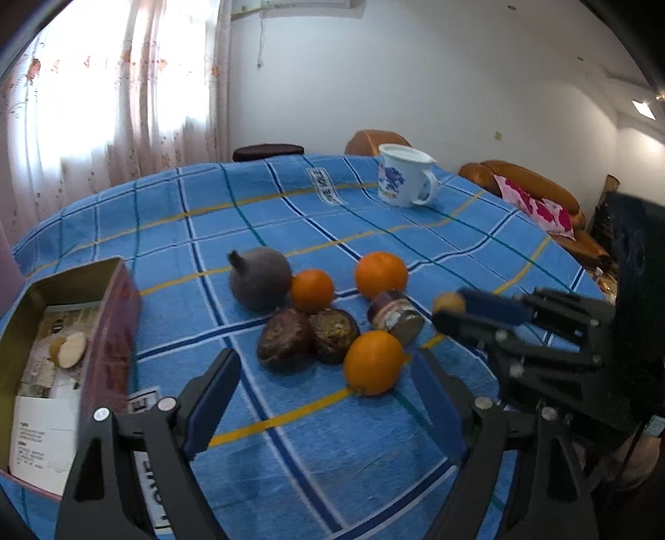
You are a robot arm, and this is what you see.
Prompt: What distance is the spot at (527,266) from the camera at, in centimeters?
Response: 27.7 cm

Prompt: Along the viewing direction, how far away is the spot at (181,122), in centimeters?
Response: 134.0 cm

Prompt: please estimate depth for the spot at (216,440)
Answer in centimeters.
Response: 11.3 cm

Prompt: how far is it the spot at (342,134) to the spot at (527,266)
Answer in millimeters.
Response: 2341 mm

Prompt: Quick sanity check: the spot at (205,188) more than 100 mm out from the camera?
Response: yes

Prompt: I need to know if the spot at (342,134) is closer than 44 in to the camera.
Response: no

